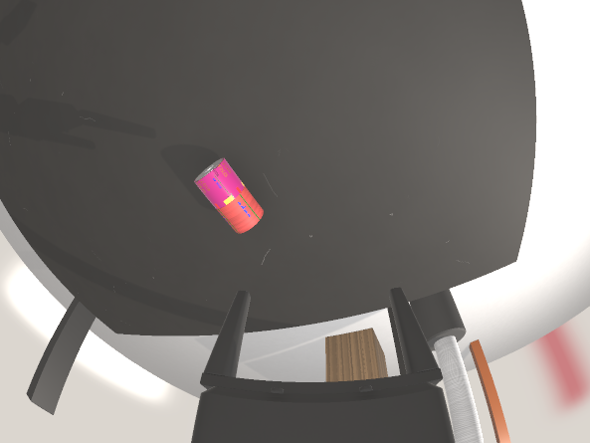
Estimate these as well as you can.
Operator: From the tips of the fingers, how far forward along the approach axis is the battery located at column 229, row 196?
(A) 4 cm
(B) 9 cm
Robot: (B) 9 cm
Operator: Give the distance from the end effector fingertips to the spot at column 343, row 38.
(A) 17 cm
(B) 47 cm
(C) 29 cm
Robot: (A) 17 cm
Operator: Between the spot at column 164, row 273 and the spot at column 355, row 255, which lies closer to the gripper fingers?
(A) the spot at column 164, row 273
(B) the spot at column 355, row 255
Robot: (B) the spot at column 355, row 255
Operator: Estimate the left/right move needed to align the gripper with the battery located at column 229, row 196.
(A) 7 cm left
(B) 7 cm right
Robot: (A) 7 cm left
